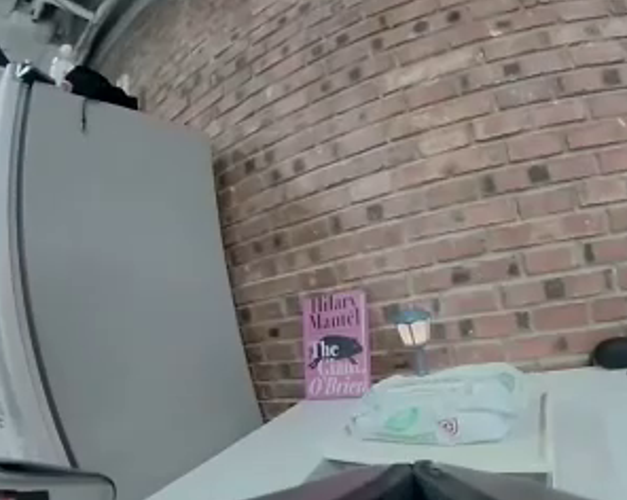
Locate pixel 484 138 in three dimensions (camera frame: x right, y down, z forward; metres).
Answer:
(0.334, -0.242, 0.591)

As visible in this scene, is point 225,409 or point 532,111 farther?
point 225,409

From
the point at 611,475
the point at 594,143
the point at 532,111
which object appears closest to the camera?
the point at 611,475

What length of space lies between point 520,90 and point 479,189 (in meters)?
0.232

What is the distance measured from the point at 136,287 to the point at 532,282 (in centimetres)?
82.4

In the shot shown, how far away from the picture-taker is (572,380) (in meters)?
0.410

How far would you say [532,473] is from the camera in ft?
0.568

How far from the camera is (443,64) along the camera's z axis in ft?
2.113

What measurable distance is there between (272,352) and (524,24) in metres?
1.038

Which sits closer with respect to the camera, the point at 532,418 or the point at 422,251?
the point at 532,418

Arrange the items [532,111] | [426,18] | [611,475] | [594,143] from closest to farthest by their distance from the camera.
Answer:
1. [611,475]
2. [594,143]
3. [532,111]
4. [426,18]

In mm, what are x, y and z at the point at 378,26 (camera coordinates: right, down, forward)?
(129, -567, 741)

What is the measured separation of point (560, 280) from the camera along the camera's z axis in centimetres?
49.3

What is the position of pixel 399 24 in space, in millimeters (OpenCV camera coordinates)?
(175, -560, 709)

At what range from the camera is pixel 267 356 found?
3.018ft

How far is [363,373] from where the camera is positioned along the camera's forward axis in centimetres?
65.0

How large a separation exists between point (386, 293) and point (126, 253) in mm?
576

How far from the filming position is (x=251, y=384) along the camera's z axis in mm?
864

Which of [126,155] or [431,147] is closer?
[431,147]

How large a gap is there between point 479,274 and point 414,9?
66.1cm

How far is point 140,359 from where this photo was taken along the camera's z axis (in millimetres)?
652

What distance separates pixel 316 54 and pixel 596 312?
36.35 inches

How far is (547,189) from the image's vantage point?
515mm
